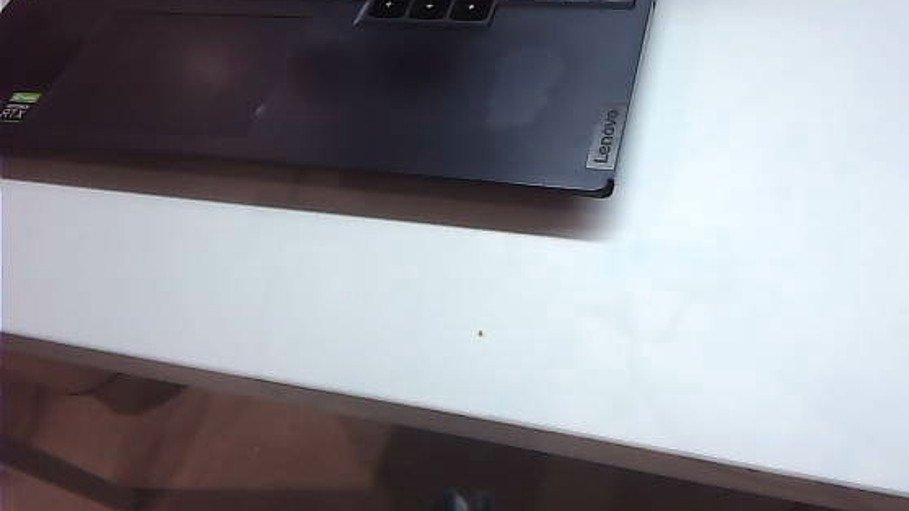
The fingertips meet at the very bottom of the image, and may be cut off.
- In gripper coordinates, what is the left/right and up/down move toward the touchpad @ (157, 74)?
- It's 17.3 cm to the left and 4.7 cm down.
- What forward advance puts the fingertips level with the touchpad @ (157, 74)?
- 26.8 cm forward.
